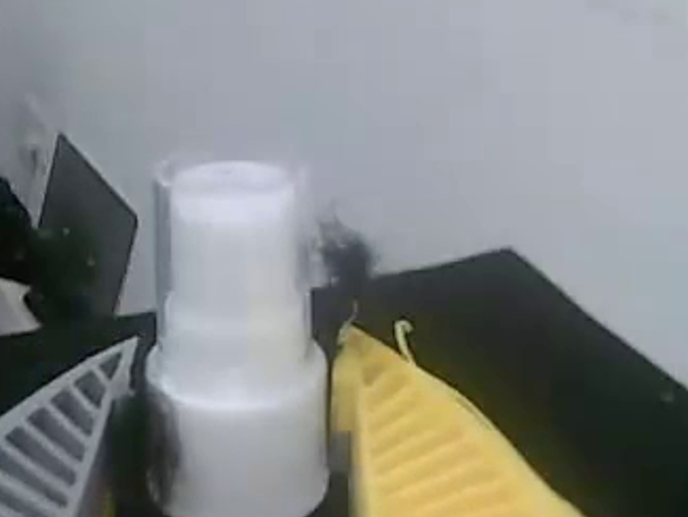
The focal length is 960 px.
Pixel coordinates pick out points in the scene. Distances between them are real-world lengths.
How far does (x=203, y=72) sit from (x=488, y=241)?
40.8 cm

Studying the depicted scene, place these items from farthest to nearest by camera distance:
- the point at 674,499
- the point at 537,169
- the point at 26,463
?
1. the point at 537,169
2. the point at 674,499
3. the point at 26,463

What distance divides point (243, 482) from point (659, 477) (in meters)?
0.590

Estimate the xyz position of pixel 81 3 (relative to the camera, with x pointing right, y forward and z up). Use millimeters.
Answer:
(-344, 1218, 335)

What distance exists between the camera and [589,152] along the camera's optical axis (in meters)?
0.771

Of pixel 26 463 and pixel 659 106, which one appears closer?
pixel 26 463

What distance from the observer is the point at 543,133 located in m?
0.794

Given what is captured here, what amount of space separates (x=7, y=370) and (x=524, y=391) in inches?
13.89

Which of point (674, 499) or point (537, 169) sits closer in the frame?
point (674, 499)

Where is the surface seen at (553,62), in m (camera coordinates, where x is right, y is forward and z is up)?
(0.166, 0.773, 0.156)

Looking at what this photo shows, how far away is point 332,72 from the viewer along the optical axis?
93.5 cm

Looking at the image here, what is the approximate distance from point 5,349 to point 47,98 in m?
0.831

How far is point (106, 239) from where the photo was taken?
129.8 centimetres

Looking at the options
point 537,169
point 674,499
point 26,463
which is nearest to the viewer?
point 26,463

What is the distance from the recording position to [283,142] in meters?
1.005

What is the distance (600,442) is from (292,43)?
1.636 ft

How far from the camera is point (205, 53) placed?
3.488ft

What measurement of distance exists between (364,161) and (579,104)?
9.26 inches

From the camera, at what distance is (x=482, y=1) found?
0.803m

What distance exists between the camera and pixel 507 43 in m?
0.797

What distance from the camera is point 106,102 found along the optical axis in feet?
4.021

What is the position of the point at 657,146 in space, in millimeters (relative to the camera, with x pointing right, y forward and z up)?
(231, 734, 84)

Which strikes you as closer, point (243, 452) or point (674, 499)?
point (243, 452)
